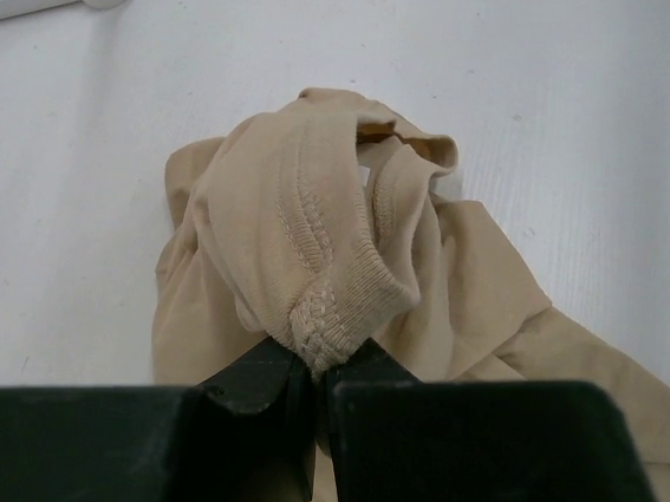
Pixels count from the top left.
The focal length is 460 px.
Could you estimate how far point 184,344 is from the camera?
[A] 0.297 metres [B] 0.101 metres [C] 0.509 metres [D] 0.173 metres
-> [A]
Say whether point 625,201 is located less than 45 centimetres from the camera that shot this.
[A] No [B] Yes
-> [B]
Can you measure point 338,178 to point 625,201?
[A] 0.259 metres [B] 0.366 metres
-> [A]
